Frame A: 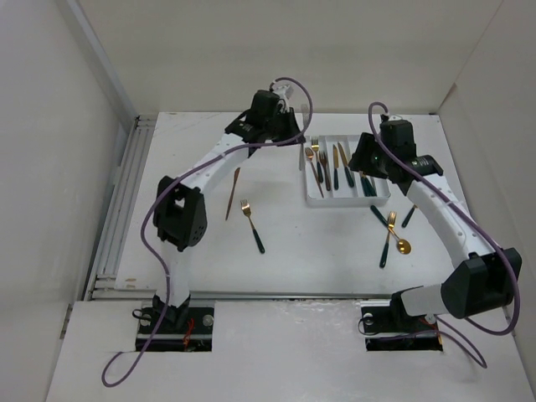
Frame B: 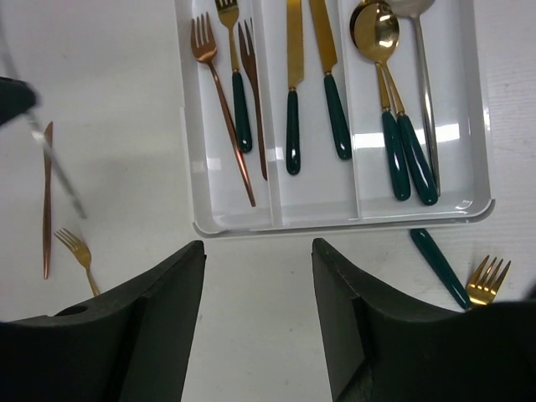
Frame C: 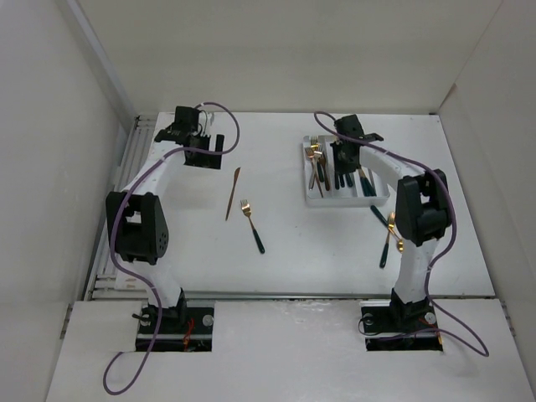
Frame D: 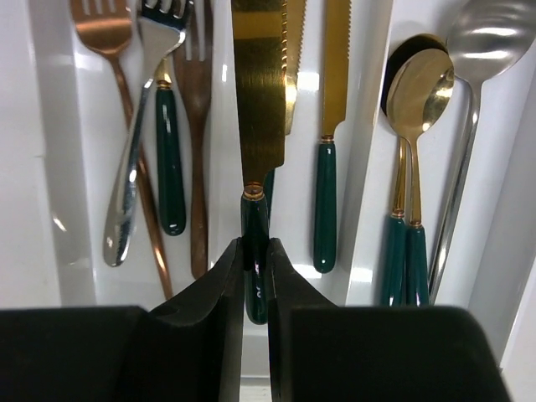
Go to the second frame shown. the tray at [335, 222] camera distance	12.8 in
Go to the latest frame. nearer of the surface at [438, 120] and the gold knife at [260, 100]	The gold knife at [260, 100]
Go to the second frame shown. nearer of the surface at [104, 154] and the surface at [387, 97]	The surface at [387, 97]
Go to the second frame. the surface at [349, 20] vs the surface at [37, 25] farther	The surface at [37, 25]
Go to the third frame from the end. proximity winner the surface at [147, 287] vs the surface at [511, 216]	The surface at [147, 287]
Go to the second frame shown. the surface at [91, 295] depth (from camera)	16.9 in
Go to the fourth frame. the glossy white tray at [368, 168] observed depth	7.5 in
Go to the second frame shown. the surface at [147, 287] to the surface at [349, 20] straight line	12.3 in
